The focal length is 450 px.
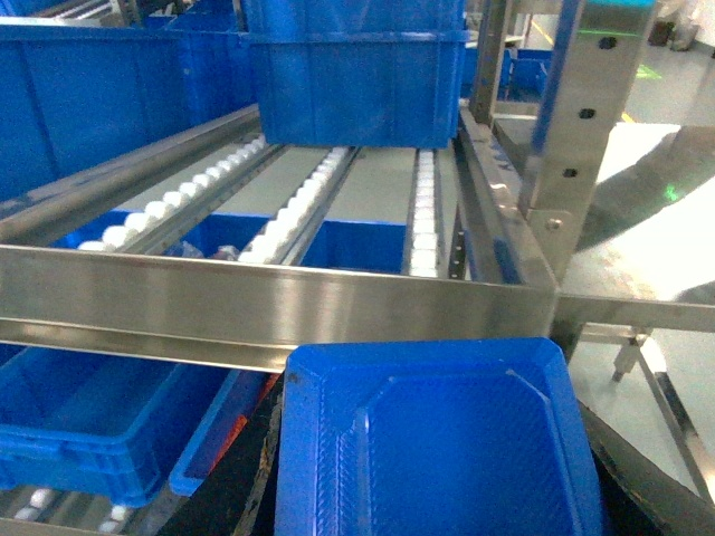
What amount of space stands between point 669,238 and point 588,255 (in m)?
0.136

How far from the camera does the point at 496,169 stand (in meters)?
0.561

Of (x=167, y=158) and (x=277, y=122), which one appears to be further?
(x=277, y=122)

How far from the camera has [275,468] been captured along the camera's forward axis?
0.222 feet

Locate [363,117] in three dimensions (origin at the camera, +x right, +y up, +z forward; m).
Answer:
(-0.008, 0.261, 0.728)

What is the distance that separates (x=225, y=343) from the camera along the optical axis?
35.4 cm

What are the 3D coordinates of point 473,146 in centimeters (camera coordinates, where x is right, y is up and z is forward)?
(15.2, 19.4, 65.8)

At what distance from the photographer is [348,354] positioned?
70 mm

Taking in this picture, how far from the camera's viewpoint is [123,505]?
732 millimetres

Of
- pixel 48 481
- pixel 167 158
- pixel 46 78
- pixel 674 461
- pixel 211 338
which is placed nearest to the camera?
pixel 211 338

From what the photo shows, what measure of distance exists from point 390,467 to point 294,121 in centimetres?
75.9

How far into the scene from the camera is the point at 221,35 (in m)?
0.842

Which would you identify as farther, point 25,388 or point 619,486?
point 25,388

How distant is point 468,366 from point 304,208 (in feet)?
1.526

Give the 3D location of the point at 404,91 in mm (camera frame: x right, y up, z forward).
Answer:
(56, 292, 696)

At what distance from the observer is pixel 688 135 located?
92.0 centimetres

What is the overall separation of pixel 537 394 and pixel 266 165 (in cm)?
76.2

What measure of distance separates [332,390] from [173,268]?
289 millimetres

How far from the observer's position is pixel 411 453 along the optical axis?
64 millimetres

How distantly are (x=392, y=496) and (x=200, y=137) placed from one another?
0.760 m

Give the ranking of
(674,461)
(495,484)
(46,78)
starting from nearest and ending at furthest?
(495,484), (46,78), (674,461)

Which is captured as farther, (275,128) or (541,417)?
(275,128)

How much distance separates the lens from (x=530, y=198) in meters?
0.401
